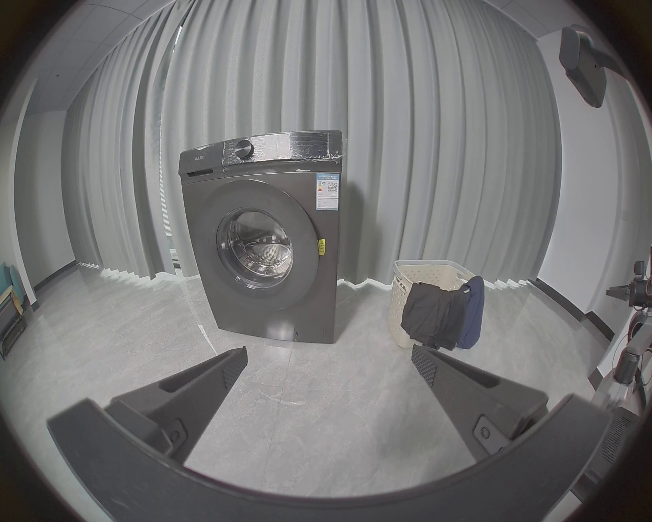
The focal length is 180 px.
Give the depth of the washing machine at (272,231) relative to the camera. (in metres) approx. 0.638 m
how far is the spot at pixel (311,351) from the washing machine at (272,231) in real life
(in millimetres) approx. 549 mm
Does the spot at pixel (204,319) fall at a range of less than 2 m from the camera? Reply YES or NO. YES
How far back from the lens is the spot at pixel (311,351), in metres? approx. 0.747 m
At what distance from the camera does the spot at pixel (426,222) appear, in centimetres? approx. 103.1 cm
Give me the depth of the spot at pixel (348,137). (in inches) approx. 36.5 in
